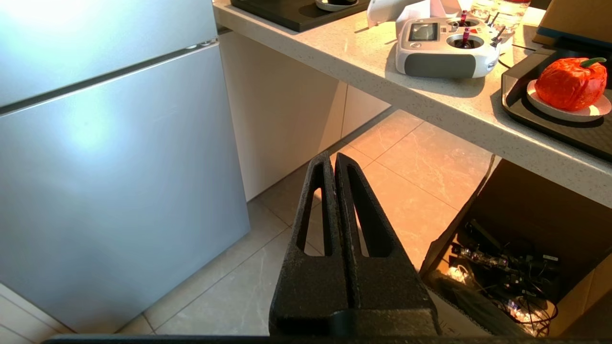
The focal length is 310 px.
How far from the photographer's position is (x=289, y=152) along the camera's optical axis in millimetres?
1284

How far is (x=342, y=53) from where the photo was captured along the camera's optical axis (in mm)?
568

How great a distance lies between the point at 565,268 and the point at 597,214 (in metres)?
0.26

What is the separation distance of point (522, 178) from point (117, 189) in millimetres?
1165

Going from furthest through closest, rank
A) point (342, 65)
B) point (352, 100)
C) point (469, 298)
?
point (352, 100) → point (469, 298) → point (342, 65)

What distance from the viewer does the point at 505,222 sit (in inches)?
43.63

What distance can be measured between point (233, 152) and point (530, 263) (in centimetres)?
109.0

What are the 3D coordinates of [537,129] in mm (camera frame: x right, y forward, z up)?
(318, 420, 59)

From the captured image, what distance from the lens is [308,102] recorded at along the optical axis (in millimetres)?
1199

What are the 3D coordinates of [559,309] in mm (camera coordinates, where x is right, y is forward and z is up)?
(866, 1044, -470)

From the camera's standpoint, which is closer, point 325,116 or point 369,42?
point 369,42

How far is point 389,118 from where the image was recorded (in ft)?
5.86

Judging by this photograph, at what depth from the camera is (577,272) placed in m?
1.05

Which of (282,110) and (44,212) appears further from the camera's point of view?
(282,110)

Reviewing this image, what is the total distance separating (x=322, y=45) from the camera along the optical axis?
0.59 meters

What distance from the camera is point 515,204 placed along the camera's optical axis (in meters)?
1.05

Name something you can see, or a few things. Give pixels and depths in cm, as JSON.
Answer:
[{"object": "small white plate", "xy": [595, 111], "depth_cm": 43.8}, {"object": "dark tray", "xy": [521, 104], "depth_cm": 45.5}, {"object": "tiled floor", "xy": [406, 167], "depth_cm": 151.6}]

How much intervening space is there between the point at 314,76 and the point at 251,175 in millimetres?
441
